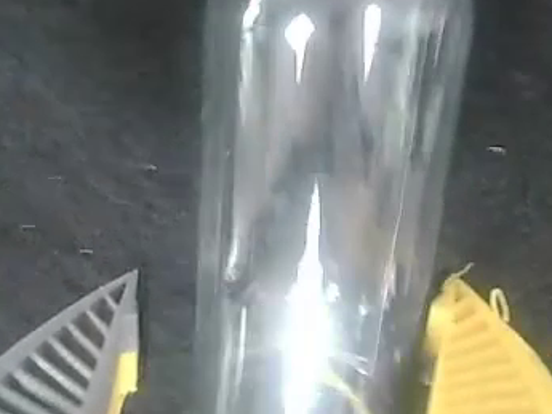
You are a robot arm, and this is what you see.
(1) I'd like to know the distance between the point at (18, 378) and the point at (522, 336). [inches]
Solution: About 4.6 inches.
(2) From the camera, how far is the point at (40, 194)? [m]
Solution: About 0.167 metres.
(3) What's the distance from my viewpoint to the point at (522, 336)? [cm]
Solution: About 17.1 centimetres.
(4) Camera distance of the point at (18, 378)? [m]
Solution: About 0.101 metres.
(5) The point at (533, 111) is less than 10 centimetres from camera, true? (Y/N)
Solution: N.
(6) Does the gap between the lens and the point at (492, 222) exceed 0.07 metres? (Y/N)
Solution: Y.
